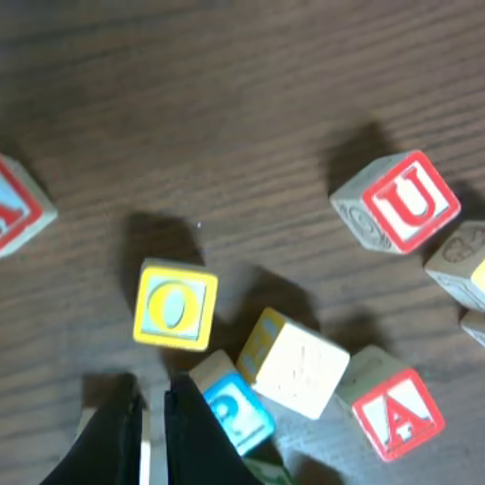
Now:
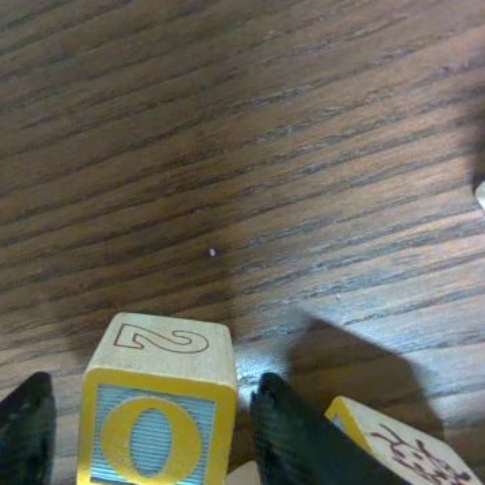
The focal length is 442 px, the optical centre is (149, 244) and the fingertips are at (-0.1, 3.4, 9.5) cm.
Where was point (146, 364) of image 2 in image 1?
[172, 268]
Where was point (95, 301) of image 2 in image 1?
[132, 252]
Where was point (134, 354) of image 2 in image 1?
[164, 263]
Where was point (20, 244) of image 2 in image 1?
[91, 218]
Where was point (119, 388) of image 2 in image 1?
[159, 277]
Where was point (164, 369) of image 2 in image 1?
[181, 270]
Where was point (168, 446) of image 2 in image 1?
[182, 310]
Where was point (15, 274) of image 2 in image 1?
[87, 235]
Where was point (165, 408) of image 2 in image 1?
[182, 289]
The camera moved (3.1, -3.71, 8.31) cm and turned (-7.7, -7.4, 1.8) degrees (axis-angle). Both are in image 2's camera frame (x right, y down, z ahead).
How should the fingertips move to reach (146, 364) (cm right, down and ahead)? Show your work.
Match in image 1: (172, 268)
Lens distortion: small
Without the rotation = (172, 268) rotated by (7.7, 7.4, -1.8) degrees = (230, 207)
Disparity in y = 207 - 364 = -157 px
Pixels from centre = 207 - 244 = -37 px
Depth = (focal length * move down - pixels from centre * move ahead) / disparity = (442 * (-3.71) - (-37) * 8.31) / (-157) = (-1639.82 - (-307.47)) / (-157) = -1332.35 / (-157) = 8.5 cm
Right of the camera = (x - centre x) * depth / focal length = (146 - 149) * 8.5 / 442 = -0.1 cm
Down from the camera = (y - centre y) * depth / focal length = (364 - 244) * 8.5 / 442 = 2.3 cm
Offset = (right, down, depth) - fingertips = (-0.1, 2.3, 8.5) - (-0.1, 3.4, 9.5) = (0.0, -1.1, -1.0) cm
If I closed now, would that point be between the fingertips? maybe
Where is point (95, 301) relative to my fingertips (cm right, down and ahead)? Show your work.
Match in image 1: (132, 252)
Lens distortion: small
Without the rotation = (132, 252) rotated by (7.7, 7.4, -1.8) degrees = (189, 192)
Disparity in y = 192 - 301 = -109 px
Pixels from centre = 192 - 244 = -52 px
Depth = (focal length * move down - pixels from centre * move ahead) / disparity = (442 * (-3.71) - (-52) * 8.31) / (-109) = (-1639.82 - (-432.12)) / (-109) = -1207.7 / (-109) = 11.1 cm
Right of the camera = (x - centre x) * depth / focal length = (95 - 149) * 11.1 / 442 = -1.4 cm
Down from the camera = (y - centre y) * depth / focal length = (301 - 244) * 11.1 / 442 = 1.4 cm
Offset = (right, down, depth) - fingertips = (-1.4, 1.4, 11.1) - (-0.1, 3.4, 9.5) = (-1.3, -2.0, 1.6) cm
If I closed now, would that point be between the fingertips? no
